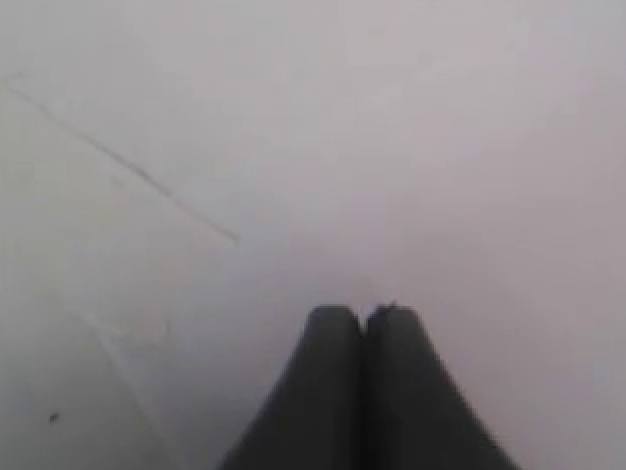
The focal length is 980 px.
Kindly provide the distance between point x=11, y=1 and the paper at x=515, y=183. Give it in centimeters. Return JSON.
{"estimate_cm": 8.0}
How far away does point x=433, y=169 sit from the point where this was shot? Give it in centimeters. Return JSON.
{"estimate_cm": 15.0}
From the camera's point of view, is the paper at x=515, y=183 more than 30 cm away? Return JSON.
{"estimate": false}
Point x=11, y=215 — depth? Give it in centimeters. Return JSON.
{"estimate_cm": 12.7}
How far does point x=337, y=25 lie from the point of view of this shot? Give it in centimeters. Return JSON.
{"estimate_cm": 15.6}
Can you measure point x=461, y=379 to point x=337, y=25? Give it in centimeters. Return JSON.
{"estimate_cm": 5.9}
